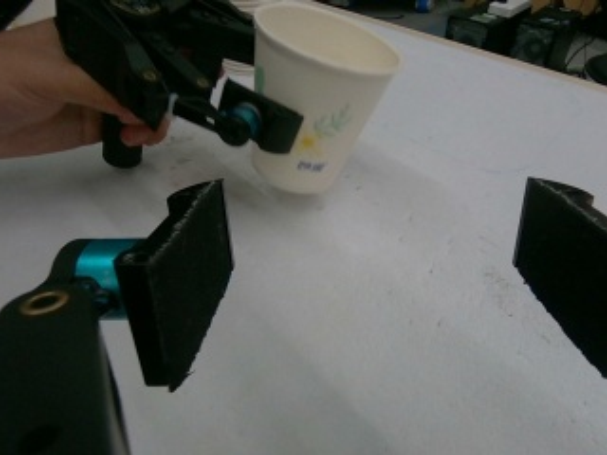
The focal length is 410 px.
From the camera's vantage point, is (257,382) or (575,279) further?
(257,382)

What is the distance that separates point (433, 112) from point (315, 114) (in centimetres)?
18.4

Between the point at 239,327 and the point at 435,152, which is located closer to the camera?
the point at 239,327

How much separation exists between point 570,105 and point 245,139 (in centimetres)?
31.4

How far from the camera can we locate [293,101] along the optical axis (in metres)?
0.20

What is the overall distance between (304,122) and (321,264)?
2.98 inches

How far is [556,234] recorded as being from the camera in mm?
89

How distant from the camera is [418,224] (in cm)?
24.4

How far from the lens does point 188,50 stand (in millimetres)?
238

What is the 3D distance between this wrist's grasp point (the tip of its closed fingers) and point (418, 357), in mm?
93

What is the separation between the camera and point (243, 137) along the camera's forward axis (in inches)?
7.65

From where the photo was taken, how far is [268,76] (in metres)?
0.20

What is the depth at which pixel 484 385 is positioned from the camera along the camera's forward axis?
6.68 inches

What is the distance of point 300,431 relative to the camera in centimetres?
16.2

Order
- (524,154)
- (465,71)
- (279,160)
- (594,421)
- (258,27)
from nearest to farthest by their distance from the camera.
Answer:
1. (594,421)
2. (258,27)
3. (279,160)
4. (524,154)
5. (465,71)

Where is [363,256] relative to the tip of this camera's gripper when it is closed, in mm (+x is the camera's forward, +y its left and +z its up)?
(116, -14, -10)

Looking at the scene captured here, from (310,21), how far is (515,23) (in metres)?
1.62

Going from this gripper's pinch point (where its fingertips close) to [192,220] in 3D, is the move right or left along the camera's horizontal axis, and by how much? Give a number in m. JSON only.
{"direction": "left", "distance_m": 0.042}

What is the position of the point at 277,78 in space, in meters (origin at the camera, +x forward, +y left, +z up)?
(0.196, 0.012, 0.070)

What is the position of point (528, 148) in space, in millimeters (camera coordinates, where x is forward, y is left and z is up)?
(300, -172, 60)

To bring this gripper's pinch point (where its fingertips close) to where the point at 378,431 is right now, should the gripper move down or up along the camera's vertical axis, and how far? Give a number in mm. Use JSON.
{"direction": "down", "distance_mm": 74}

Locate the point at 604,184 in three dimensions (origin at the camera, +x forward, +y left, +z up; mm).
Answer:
(265, -207, 30)

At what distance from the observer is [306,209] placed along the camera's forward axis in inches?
10.20

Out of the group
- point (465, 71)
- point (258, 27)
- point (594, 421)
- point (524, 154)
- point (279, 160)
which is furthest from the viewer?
point (465, 71)

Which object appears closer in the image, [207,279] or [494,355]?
[207,279]

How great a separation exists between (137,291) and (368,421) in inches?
4.91

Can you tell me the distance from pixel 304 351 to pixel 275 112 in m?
0.11
